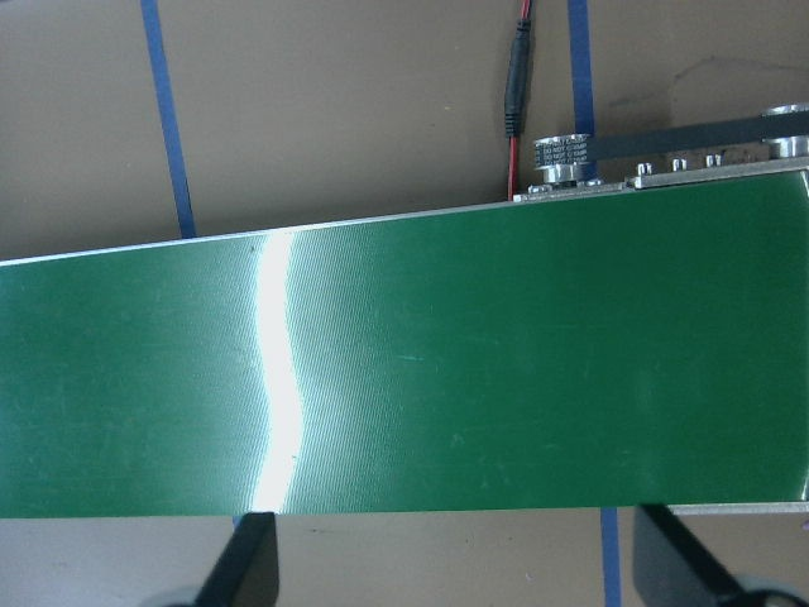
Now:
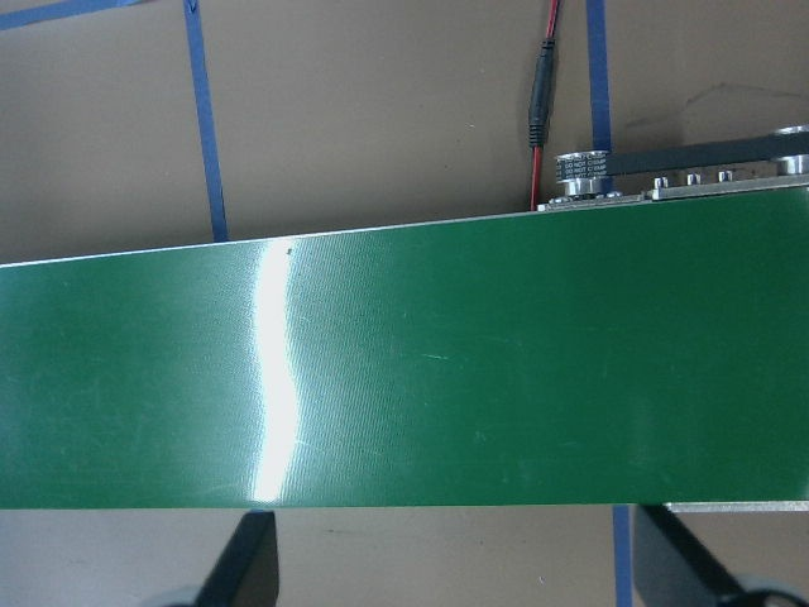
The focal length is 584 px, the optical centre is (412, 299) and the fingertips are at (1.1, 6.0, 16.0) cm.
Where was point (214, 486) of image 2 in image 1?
[184, 494]
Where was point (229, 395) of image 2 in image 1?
[199, 399]
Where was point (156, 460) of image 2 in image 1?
[125, 468]
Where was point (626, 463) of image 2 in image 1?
[609, 466]
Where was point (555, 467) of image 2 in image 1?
[536, 470]
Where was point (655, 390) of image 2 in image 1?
[639, 389]
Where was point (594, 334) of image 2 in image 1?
[576, 332]
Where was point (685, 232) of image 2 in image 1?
[670, 222]
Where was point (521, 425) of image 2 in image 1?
[500, 427]
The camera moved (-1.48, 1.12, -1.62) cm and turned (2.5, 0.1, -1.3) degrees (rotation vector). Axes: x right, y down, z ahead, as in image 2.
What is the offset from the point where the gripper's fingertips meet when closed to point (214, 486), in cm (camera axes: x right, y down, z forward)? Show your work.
Same point in image 1: (184, 494)
Lens distortion: small
Corrected for the turn = (184, 494) rotated by (-2.5, -0.1, 1.3) degrees = (175, 518)
Disparity in x = 175 - 214 = -39 px
Pixels from centre = 175 - 412 = -237 px
Depth = (focal length * move right - pixels from centre * move ahead) / disparity = (584 * (-1.48) - (-237) * (-1.62)) / (-39) = (-864.32 - 383.94) / (-39) = -1248.26 / (-39) = 32.0 cm
Right of the camera = (x - centre x) * depth / focal length = (214 - 412) * 32.0 / 584 = -10.8 cm
Down from the camera = (y - centre y) * depth / focal length = (486 - 299) * 32.0 / 584 = 10.2 cm
Offset = (right, down, depth) - fingertips = (-10.8, 10.2, 32.0) - (1.1, 6.0, 16.0) = (-11.9, 4.2, 16.0) cm
Between the fingers? no
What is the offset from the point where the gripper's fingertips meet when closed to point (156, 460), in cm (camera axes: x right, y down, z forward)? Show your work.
Same point in image 1: (125, 468)
Lens distortion: small
Corrected for the turn = (125, 468) rotated by (-2.5, -0.1, 1.3) degrees = (116, 489)
Disparity in x = 116 - 156 = -40 px
Pixels from centre = 116 - 412 = -296 px
Depth = (focal length * move right - pixels from centre * move ahead) / disparity = (584 * (-1.48) - (-296) * (-1.62)) / (-40) = (-864.32 - 479.52) / (-40) = -1343.84 / (-40) = 33.6 cm
Right of the camera = (x - centre x) * depth / focal length = (156 - 412) * 33.6 / 584 = -14.7 cm
Down from the camera = (y - centre y) * depth / focal length = (460 - 299) * 33.6 / 584 = 9.3 cm
Offset = (right, down, depth) - fingertips = (-14.7, 9.3, 33.6) - (1.1, 6.0, 16.0) = (-15.8, 3.3, 17.6) cm
Between the fingers? no
